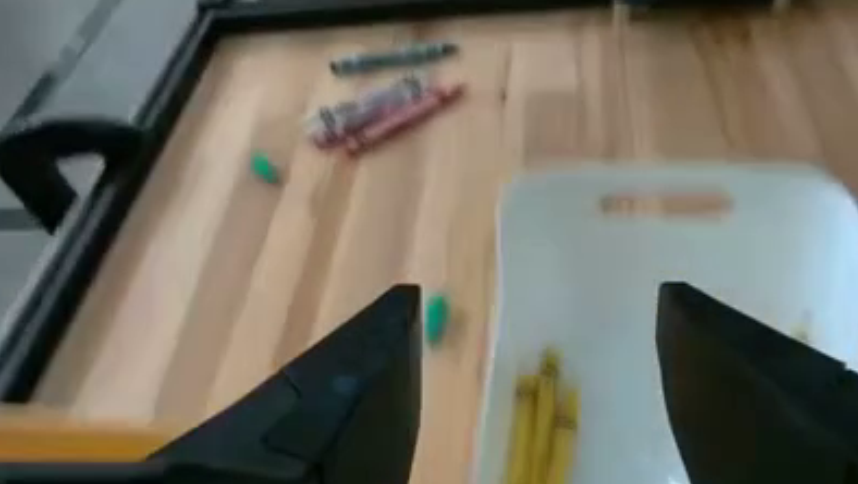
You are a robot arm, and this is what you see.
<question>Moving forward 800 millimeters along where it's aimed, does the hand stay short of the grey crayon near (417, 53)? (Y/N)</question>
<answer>N</answer>
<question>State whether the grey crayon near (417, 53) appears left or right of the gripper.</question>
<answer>Left for the grey crayon near (417, 53).</answer>
